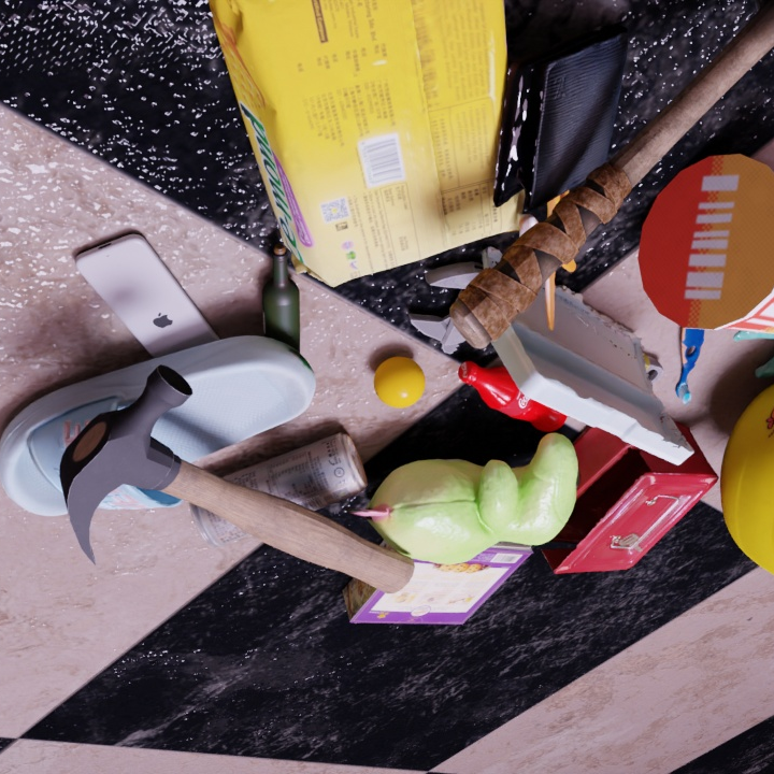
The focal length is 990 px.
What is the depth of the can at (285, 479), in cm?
81.1
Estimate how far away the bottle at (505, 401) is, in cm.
82.6
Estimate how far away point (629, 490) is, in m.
0.922
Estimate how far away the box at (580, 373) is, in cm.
74.2
